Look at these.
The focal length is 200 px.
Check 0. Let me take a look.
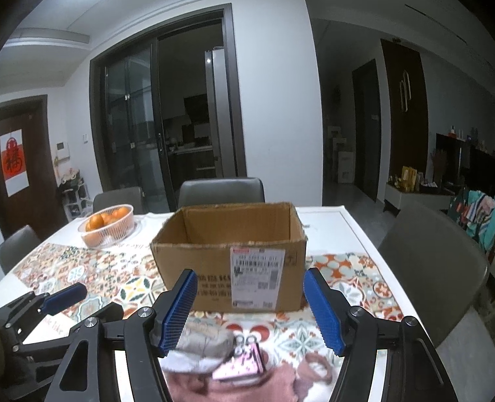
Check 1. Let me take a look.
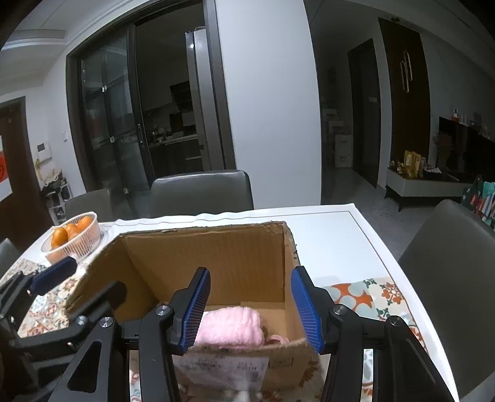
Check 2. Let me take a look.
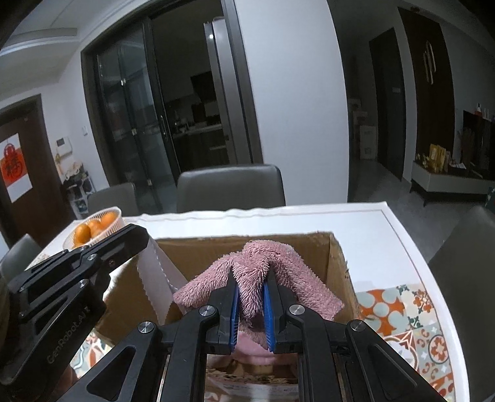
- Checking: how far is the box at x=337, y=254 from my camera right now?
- 6.8 inches
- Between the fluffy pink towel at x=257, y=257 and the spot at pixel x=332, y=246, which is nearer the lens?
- the fluffy pink towel at x=257, y=257
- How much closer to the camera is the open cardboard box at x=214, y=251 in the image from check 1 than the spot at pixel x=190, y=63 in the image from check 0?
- 101.4 inches
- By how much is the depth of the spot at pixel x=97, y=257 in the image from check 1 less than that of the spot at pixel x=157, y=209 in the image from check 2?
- 66.1 inches
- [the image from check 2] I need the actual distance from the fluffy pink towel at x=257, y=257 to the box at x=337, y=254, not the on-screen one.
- 3.6 inches
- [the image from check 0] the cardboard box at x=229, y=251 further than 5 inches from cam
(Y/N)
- Y
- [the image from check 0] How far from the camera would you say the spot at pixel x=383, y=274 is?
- 13.7 inches
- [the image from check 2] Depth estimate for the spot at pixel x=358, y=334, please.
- 2.2 inches
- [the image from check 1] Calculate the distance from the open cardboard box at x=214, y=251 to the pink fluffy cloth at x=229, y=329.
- 3.8 inches
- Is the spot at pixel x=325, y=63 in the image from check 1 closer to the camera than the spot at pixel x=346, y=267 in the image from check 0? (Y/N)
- N
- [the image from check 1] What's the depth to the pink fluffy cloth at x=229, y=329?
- 7.5 inches
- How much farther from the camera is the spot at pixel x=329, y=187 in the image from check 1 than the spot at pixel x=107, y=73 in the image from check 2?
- 50.3 inches
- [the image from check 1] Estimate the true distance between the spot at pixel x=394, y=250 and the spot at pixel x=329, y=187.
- 54.9 inches
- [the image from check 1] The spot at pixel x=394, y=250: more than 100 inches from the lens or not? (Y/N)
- N
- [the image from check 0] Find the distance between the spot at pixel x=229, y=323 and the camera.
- 11.6 inches
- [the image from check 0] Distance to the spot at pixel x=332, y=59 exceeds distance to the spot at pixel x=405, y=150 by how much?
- 32.9 inches
